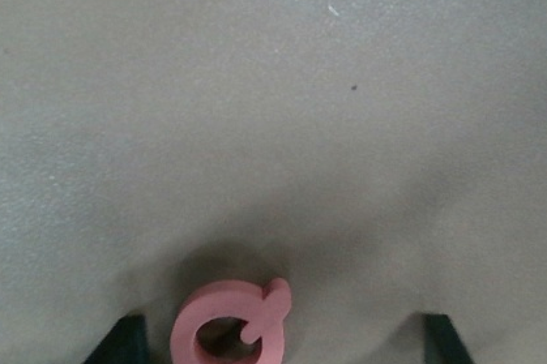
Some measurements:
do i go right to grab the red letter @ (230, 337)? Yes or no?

no

